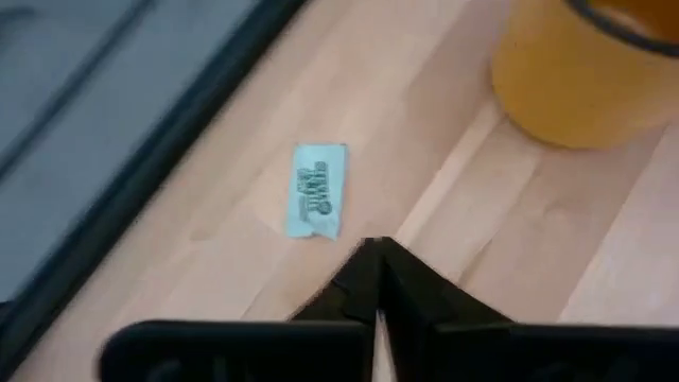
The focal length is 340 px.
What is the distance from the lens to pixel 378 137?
8.83 inches

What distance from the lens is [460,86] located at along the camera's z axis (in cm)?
22.5

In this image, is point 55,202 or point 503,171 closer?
point 503,171

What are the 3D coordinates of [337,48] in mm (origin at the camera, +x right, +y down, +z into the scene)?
(-4, -105, 246)

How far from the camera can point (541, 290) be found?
18.8 centimetres

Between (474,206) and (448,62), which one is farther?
(448,62)

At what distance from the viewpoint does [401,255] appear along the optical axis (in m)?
0.091

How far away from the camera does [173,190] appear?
23.7 cm

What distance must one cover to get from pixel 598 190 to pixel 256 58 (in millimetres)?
236

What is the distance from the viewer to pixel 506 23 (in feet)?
0.759

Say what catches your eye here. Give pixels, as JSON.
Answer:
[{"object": "black frame rail", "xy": [127, 171]}]

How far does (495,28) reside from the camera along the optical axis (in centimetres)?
23.2

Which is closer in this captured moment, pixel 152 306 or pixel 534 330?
pixel 534 330

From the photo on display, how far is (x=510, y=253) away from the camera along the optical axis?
19.5cm

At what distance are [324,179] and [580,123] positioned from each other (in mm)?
145

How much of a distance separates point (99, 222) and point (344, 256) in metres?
0.169

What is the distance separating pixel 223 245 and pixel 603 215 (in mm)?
227

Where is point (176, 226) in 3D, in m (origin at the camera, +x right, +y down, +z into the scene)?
(-0.112, 0.021, 0.230)
